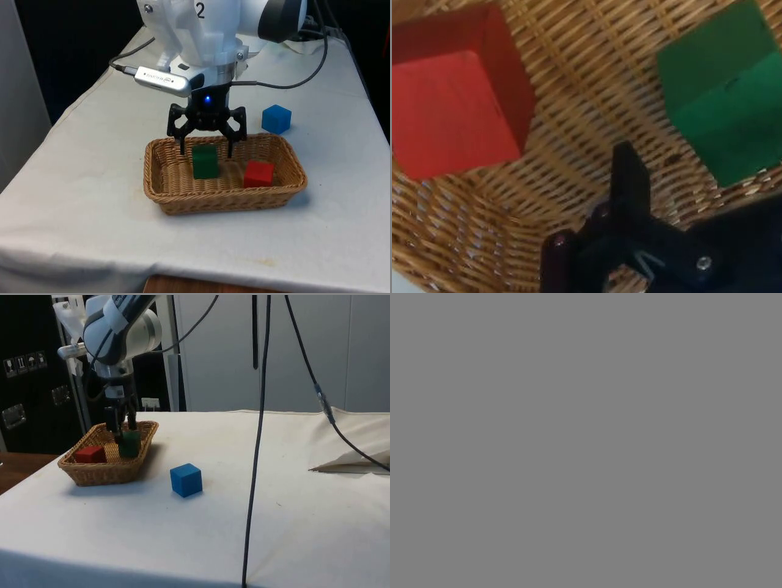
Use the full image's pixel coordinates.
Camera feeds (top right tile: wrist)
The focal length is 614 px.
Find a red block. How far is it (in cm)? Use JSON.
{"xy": [445, 90], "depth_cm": 23.1}
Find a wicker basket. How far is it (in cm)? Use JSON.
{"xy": [578, 62], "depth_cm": 28.5}
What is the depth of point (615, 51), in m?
0.282
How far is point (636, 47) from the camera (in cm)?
28.1
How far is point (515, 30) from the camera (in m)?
0.273
